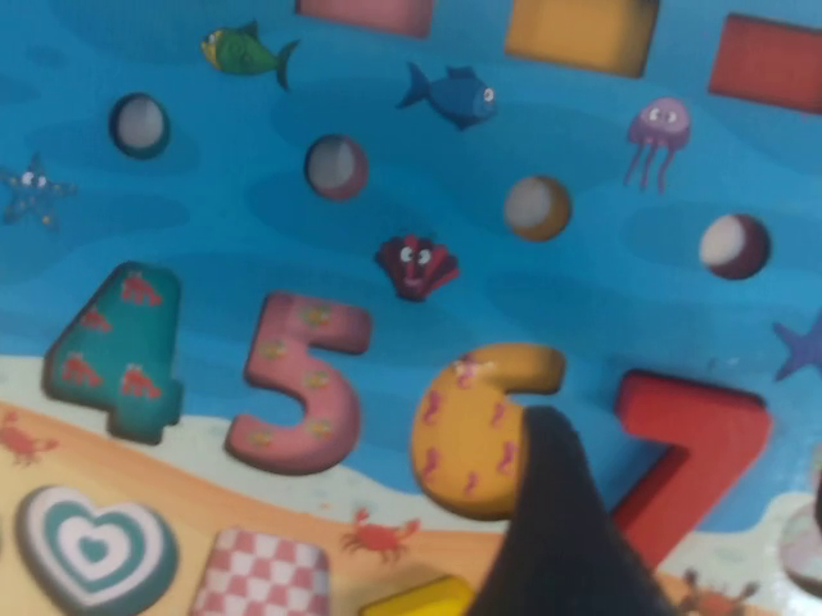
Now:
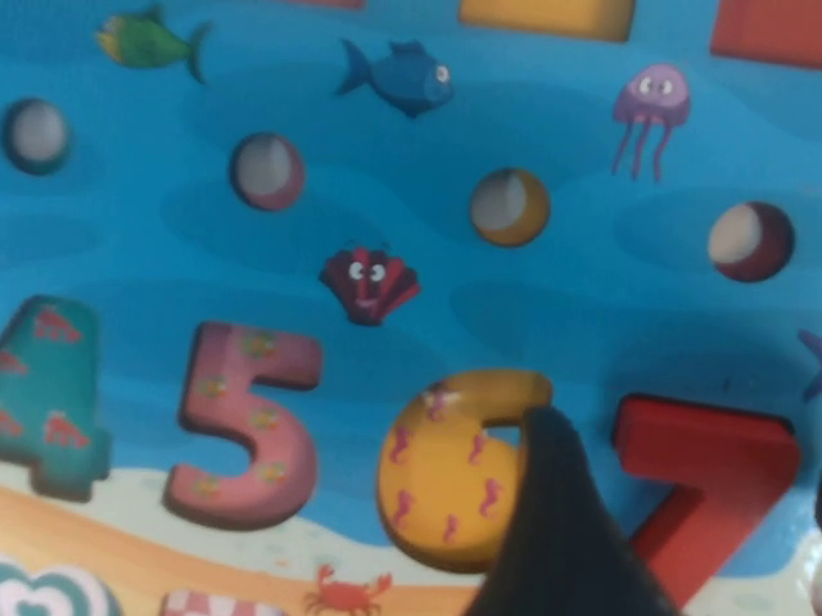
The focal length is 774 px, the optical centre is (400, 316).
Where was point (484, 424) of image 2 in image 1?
[507, 391]
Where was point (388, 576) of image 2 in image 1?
[416, 521]
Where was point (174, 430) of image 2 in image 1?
[239, 384]
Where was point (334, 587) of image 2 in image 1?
[369, 528]
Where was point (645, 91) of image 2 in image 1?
[654, 119]
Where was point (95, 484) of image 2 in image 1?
[166, 429]
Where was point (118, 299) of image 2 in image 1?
[199, 270]
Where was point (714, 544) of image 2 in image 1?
[695, 499]
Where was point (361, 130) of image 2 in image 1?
[418, 137]
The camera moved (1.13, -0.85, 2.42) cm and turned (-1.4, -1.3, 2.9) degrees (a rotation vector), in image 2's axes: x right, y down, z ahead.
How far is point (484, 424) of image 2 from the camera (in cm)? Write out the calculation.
Match in image 1: (507, 391)
Lens distortion: small
Without the rotation = (507, 391) rotated by (1.4, 1.3, -2.9) degrees = (528, 366)
Shift in y = 366 - 424 = -58 px
Pixels from centre = 366 - 316 = 50 px
Depth = (focal length * move down - pixels from centre * move ahead) / shift = (774 * (-0.85) - 50 * 2.42) / (-58) = (-657.9 - 121) / (-58) = -778.9 / (-58) = 13.4 cm
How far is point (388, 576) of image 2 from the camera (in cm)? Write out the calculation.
Match in image 1: (416, 521)
Lens distortion: small
Without the rotation = (416, 521) rotated by (1.4, 1.3, -2.9) degrees = (443, 500)
Shift in y = 500 - 576 = -76 px
Pixels from centre = 500 - 316 = 184 px
Depth = (focal length * move down - pixels from centre * move ahead) / shift = (774 * (-0.85) - 184 * 2.42) / (-76) = (-657.9 - 445.28) / (-76) = -1103.18 / (-76) = 14.5 cm
